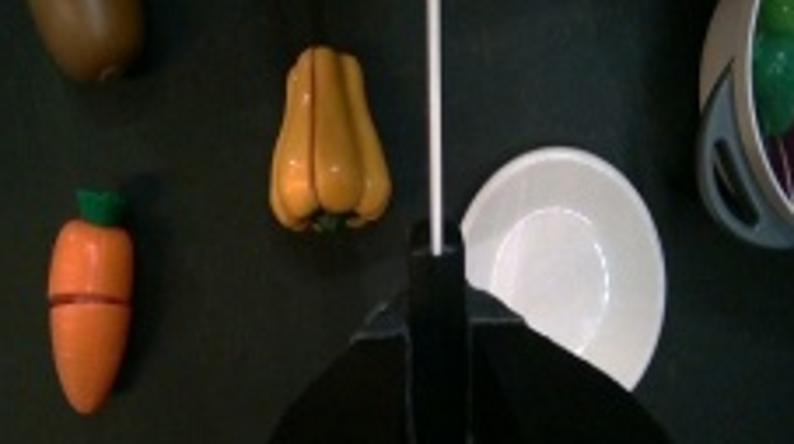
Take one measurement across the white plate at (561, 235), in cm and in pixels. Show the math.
True size ≈ 9.5 cm
Opposite edges: (480, 190), (664, 305)
Size in the image = sqrt((664 - 480)^2 + (305 - 190)^2) = 217 px
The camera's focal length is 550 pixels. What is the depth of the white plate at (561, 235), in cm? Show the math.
Depth = focal length * true size / size in the image = 550 * 9.5 / 217 = 24.1 cm
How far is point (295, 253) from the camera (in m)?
0.264
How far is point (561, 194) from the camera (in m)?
0.258
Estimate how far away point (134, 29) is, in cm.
24.2
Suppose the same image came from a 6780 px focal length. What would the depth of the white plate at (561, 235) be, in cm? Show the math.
Depth = focal length * true size / size in the image = 6780 * 9.5 / 217 = 296.8 cm
